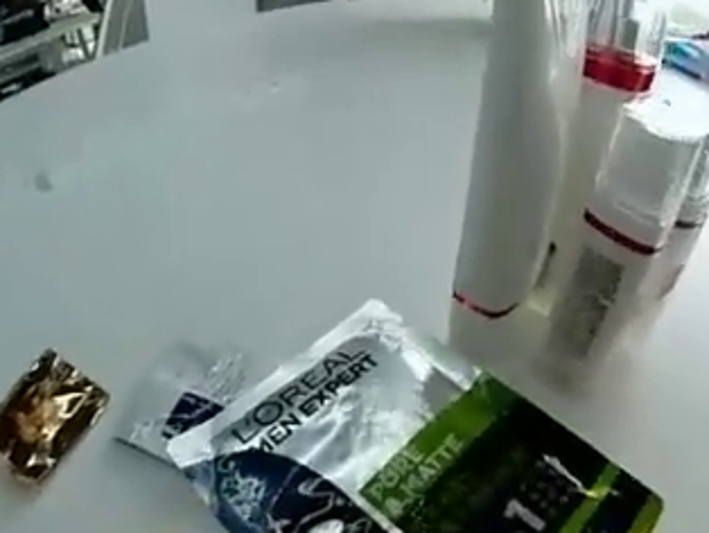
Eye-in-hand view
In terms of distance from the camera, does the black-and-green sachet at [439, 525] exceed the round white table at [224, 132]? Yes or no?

no

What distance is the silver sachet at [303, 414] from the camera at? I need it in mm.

180 mm, roughly.

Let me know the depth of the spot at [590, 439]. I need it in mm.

About 167 mm from the camera.

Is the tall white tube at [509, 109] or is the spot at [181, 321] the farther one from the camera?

The more distant is the spot at [181, 321].

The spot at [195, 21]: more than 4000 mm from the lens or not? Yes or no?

no

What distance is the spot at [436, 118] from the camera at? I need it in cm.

Around 42.3 cm.

